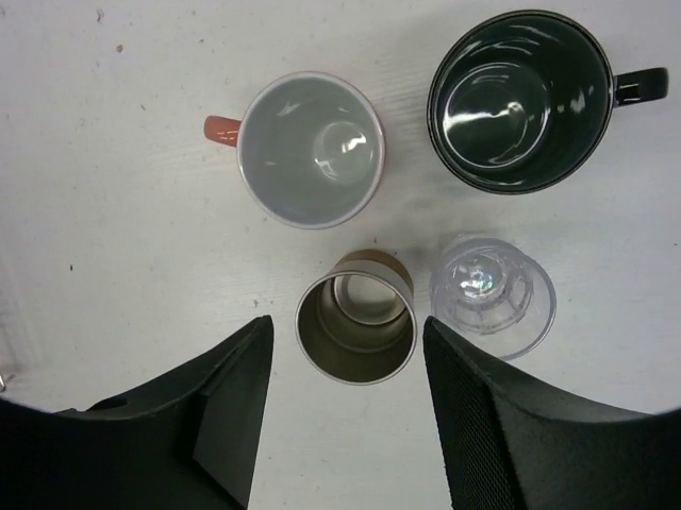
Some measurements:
Input: Which way in the image, up or down, should the robot move the metal cup to put it at the salmon-pink mug at <309, 138>?
Output: Up
Input: In terms of the image's left and right, which way does the dark green mug at <526, 90> go to reach the salmon-pink mug at <309, 138>?
Output: Left
Input: With the dark green mug at <526, 90> as the reference, is the metal cup to its left or right in the image?
Output: Left
Input: To get the dark green mug at <526, 90> onto the metal cup, is the required image direction down or up?
Output: Down
Input: Would a 8.5 cm advance along the gripper axis move the fingertips beyond the level of the dark green mug at <526, 90>? (yes/no)
Output: No
